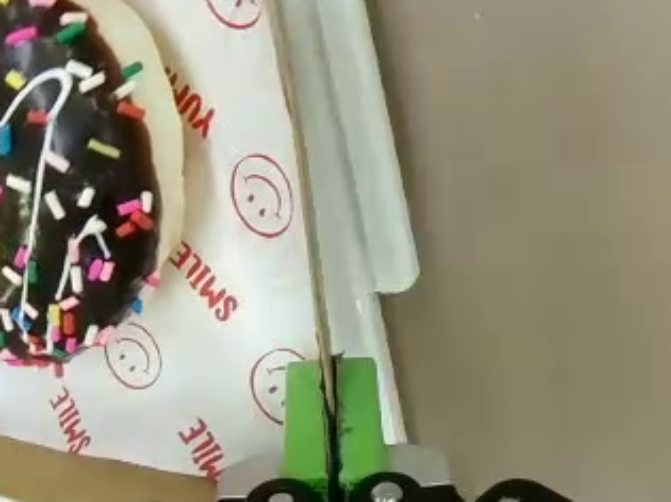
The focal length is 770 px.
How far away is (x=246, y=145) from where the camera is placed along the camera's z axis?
0.529ft

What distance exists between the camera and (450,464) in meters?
0.26

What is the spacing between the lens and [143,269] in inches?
5.86

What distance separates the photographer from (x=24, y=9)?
0.13m

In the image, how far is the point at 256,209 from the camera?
0.17 m

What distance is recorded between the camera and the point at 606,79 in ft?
0.68

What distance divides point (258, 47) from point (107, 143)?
0.04 metres

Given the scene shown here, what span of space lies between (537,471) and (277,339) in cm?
12.6

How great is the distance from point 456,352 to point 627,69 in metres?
0.10

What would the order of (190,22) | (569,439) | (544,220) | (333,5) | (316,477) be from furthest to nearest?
(569,439) → (544,220) → (333,5) → (190,22) → (316,477)

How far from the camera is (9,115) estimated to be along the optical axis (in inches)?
5.32

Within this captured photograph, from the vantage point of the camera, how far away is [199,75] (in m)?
0.16

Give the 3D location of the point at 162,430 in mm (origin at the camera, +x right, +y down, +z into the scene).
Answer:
(-44, 47, 192)

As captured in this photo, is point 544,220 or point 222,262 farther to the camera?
point 544,220

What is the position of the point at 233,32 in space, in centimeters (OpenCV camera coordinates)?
(-2.1, -4.5, 15.3)

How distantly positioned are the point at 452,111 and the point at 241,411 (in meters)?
0.10

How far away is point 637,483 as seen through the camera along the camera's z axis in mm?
245

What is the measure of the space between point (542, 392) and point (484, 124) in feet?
0.29

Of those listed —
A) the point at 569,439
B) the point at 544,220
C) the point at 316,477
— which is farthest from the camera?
the point at 569,439

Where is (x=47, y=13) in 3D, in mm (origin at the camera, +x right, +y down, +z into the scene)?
(-53, -43, 130)

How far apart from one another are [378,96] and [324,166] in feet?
0.08

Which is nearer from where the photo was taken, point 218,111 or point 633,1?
point 218,111

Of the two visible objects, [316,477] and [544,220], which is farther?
[544,220]
